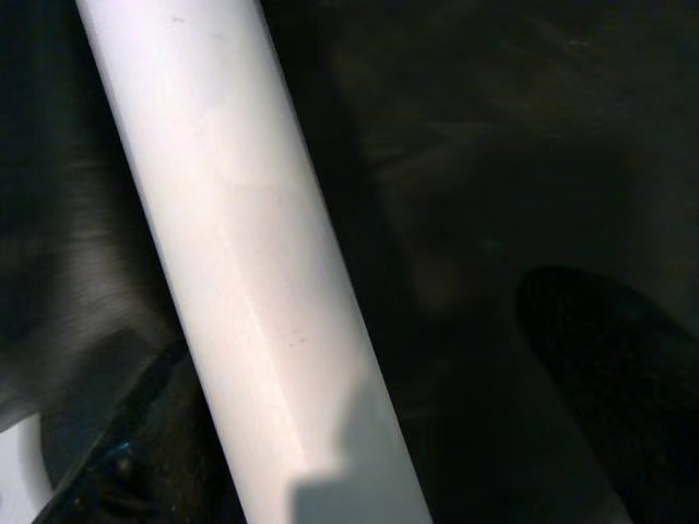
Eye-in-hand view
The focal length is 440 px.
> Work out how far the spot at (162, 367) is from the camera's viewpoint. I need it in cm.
about 7.9 cm
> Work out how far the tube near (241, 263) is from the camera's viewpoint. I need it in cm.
about 7.4 cm
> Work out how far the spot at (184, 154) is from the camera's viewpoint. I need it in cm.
about 7.8 cm
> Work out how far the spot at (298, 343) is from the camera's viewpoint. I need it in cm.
about 7.6 cm
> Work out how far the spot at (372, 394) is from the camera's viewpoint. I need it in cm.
about 8.2 cm
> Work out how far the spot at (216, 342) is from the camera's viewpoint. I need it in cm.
about 7.7 cm
